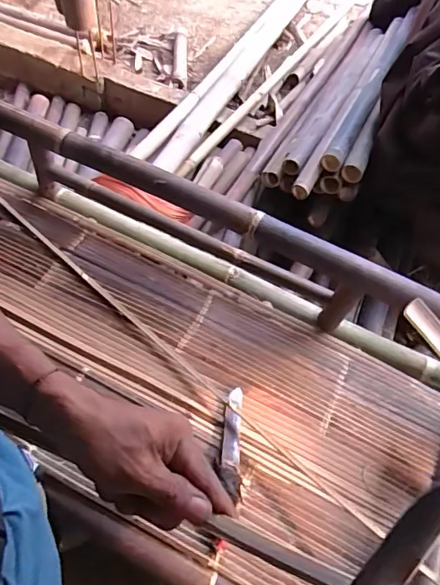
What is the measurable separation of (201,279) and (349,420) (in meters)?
0.488

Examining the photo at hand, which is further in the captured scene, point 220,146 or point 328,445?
point 220,146

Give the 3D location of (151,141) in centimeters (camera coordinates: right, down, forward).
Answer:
(-26.2, -57.7, 177.5)

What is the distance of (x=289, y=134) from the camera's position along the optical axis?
1561 mm

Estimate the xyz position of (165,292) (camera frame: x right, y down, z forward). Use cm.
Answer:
(-13.7, -0.1, 119.9)

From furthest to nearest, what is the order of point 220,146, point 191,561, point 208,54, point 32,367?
point 208,54 > point 220,146 > point 191,561 > point 32,367

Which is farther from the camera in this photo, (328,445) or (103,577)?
(103,577)

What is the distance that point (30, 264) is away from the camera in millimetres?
1206

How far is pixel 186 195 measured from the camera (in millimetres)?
1054

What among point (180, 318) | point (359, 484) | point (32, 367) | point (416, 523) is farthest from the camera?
point (180, 318)

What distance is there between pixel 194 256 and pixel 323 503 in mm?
647

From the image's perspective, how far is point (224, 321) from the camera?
1.181m

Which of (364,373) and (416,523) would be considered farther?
(364,373)

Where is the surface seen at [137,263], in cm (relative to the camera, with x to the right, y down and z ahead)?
(-21.6, -7.7, 123.6)

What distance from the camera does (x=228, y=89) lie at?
1.806m

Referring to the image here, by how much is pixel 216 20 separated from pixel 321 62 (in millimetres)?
561

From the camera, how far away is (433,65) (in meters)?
1.202

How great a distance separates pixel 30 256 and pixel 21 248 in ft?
0.127

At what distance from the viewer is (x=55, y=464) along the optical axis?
965mm

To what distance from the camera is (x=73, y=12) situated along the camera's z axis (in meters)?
1.419

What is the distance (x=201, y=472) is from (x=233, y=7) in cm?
227.7

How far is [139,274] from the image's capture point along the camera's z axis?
3.995 feet

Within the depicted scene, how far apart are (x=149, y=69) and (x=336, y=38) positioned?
0.860 m
